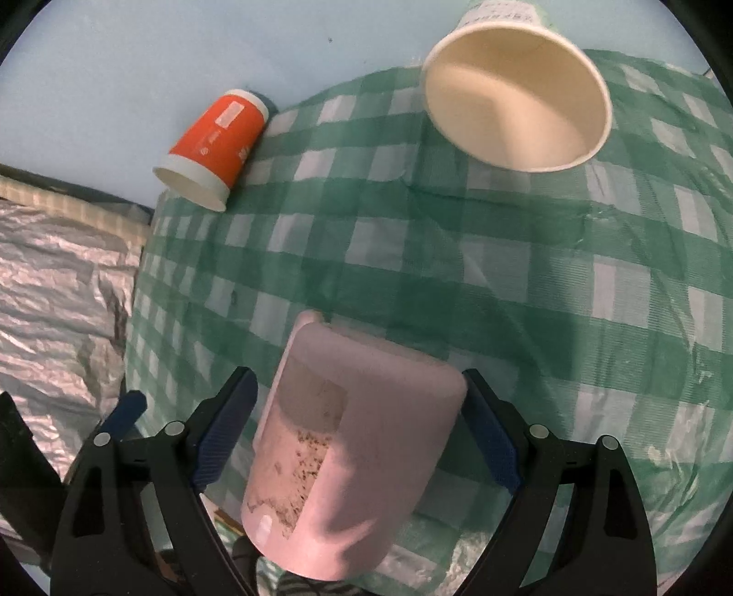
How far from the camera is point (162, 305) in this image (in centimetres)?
29.7

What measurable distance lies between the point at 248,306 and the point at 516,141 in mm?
211

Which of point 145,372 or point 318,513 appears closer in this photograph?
point 318,513

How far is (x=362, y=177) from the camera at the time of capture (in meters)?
0.17

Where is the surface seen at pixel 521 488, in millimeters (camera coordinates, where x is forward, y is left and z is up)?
(49, -41, -47)

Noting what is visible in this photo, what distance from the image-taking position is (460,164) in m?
0.14

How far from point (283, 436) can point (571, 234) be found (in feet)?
0.50

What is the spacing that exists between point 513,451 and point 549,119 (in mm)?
163

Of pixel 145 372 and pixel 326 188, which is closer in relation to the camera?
pixel 326 188

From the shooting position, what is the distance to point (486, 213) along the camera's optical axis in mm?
129

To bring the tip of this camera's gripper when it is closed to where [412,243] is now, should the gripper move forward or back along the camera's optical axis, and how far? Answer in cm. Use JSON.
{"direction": "forward", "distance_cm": 1.9}

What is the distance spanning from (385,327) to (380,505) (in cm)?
9.0

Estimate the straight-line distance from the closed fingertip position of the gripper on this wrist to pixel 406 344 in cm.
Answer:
3.0

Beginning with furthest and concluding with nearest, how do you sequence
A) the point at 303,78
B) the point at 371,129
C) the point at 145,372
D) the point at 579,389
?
the point at 145,372 > the point at 303,78 > the point at 371,129 > the point at 579,389

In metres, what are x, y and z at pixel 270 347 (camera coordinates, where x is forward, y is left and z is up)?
(0.186, 0.058, -0.034)

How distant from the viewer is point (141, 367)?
12.50 inches

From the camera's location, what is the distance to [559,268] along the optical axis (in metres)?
0.11

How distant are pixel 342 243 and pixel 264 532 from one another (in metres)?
0.16

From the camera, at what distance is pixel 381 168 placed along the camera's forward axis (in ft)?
0.55

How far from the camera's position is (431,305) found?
0.14 metres

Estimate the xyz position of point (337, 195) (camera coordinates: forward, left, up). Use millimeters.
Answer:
(181, 12, 68)

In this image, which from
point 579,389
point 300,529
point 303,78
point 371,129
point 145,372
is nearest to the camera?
point 300,529

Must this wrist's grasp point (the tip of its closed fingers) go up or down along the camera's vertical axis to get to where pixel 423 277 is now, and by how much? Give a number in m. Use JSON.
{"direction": "up", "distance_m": 0.047}

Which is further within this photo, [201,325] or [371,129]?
[201,325]

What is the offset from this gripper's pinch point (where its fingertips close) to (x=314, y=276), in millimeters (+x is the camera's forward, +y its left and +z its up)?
(48, 27, 50)

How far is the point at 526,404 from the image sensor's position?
0.342 ft

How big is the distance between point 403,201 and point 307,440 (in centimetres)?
13.2
